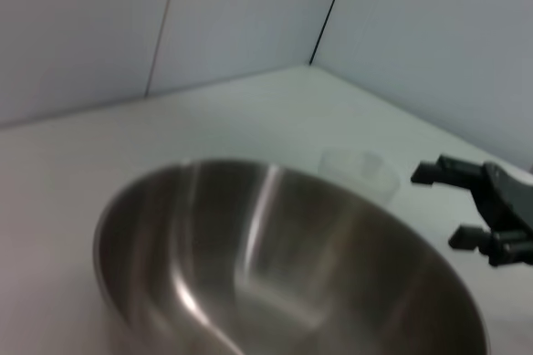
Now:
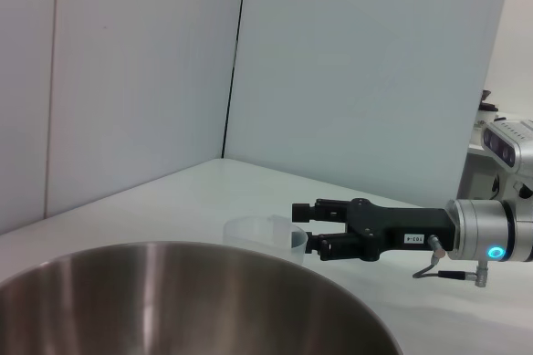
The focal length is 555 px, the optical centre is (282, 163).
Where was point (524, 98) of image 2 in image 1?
out of view
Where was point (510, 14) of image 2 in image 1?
out of view
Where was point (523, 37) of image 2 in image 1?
out of view
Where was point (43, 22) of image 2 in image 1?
out of view
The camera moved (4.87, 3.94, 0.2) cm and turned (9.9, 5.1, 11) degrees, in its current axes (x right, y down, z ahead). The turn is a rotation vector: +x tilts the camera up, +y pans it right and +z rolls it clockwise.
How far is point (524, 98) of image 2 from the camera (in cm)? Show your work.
Same point in image 1: out of view, so can't triangulate
Depth by eye ≈ 257.5 cm
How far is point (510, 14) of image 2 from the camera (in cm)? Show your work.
Same point in image 1: out of view, so can't triangulate
Depth by eye ≈ 251.6 cm
